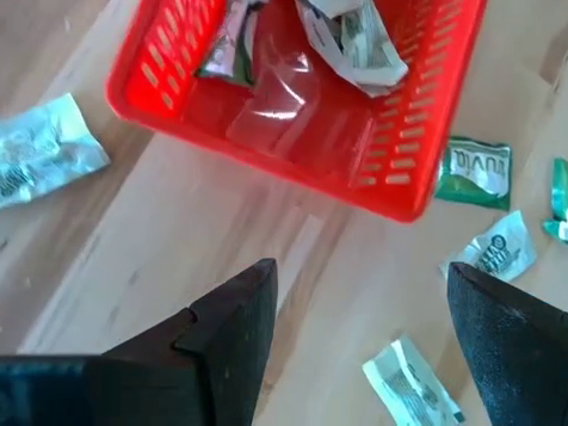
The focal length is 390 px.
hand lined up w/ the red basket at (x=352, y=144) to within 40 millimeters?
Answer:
yep
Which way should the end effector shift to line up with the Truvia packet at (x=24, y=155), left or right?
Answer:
left
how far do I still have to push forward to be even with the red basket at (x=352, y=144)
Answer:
10.1 centimeters
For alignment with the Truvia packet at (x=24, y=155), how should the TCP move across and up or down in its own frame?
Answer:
left 13.4 centimeters / up 2.5 centimeters
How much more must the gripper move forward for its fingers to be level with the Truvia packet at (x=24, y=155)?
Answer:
5.5 centimeters
